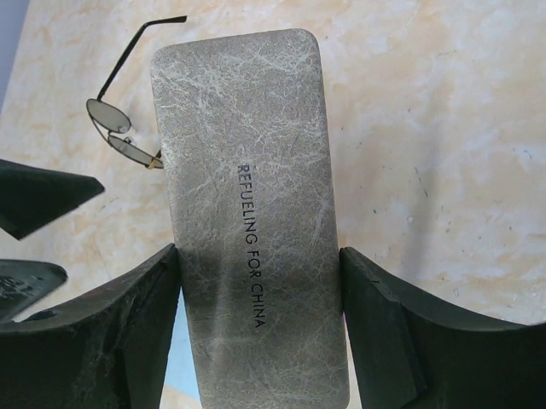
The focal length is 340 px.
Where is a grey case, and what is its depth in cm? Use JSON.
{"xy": [241, 110], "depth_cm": 12.3}
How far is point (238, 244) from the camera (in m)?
0.130
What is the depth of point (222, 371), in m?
0.139
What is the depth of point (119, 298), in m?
0.085
